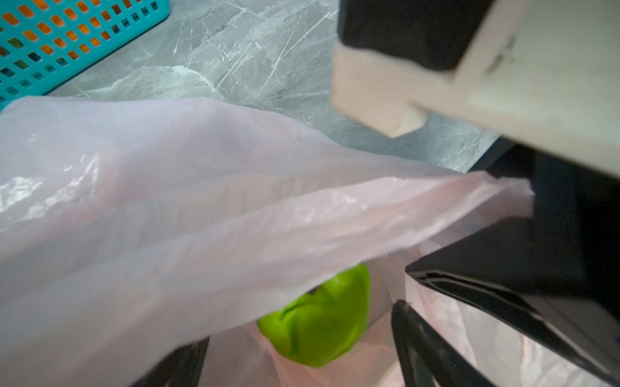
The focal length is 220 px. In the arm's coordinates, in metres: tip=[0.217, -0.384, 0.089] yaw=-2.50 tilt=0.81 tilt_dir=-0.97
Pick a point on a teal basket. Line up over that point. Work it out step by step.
Teal basket: at (56, 35)
Where the gripper would land: (296, 297)
Gap right in the picture ≈ -0.199 m
Gap up in the picture ≈ 0.188 m
Picture right, in the arm's axes = (cos(yaw), sin(yaw)) = (cos(-2.50), sin(-2.50)) = (-0.801, -0.598)
Picture up, in the arm's axes = (-sin(yaw), cos(yaw)) = (0.598, -0.801)
Move = gap right × picture right + gap up × picture up = -0.199 × (-0.801, -0.598) + 0.188 × (0.598, -0.801) = (0.272, -0.032) m
Goal = tip + move = (0.217, -0.384) + (0.272, -0.032) = (0.489, -0.416) m
Length of the move = √(0.272² + (-0.032)²) = 0.274 m
Already lined up (within 0.02 m)? 0.274 ≥ 0.02, so no
